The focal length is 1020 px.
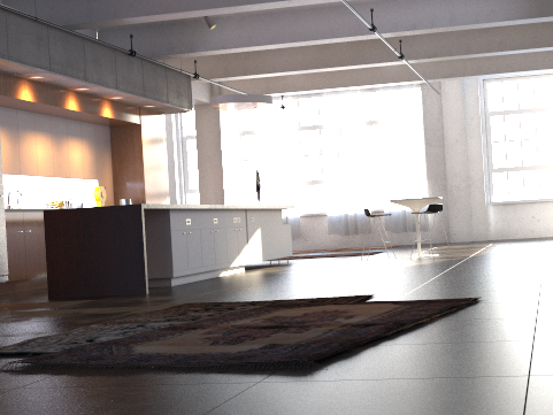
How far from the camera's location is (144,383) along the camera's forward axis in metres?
4.41

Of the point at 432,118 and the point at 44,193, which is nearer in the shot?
the point at 44,193

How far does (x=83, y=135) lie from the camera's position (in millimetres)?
15980

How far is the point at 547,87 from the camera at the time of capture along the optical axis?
23.3m

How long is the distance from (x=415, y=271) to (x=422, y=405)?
8546 millimetres

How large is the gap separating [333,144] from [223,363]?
19809 millimetres

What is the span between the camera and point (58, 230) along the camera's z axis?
1114 centimetres

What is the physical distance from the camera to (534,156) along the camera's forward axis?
23.4 metres

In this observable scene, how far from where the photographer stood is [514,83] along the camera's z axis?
23512mm

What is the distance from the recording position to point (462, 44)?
59.1 ft

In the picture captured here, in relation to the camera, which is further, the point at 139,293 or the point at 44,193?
the point at 44,193

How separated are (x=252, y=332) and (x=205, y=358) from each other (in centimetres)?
100

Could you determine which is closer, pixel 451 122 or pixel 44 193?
pixel 44 193

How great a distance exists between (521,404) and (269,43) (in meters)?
13.0

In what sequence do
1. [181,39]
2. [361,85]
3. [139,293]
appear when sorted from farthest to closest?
[361,85], [181,39], [139,293]

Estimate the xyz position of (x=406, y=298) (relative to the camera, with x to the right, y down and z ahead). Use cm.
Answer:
(104, 73, 811)

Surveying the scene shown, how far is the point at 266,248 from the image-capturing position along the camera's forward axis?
1586 cm

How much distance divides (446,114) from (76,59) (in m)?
11.9

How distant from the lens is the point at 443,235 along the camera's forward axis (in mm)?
23656

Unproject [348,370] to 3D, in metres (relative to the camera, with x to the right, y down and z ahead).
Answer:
(0.31, 0.71, 4.38)

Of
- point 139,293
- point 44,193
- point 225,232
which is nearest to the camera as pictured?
point 139,293

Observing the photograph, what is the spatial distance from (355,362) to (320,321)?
1778 mm

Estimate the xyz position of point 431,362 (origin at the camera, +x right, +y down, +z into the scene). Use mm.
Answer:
(685, 685, 4458)
